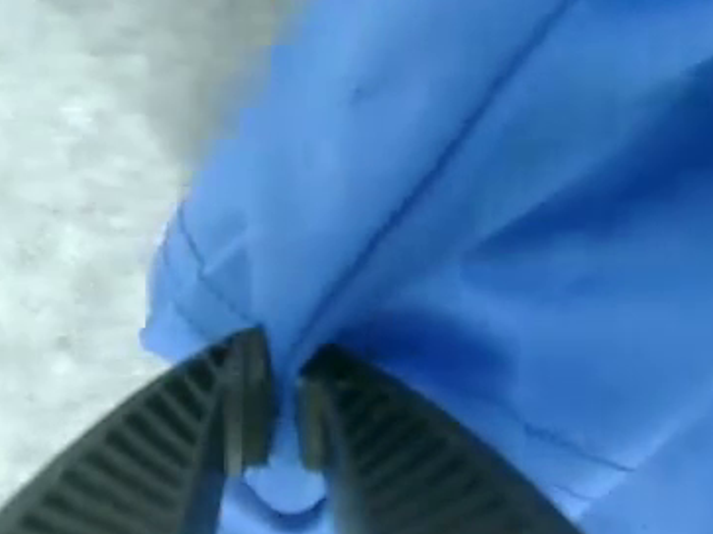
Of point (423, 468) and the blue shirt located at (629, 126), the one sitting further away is the blue shirt located at (629, 126).
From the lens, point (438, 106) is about 130 mm away.
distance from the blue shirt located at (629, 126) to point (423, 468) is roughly 64 mm
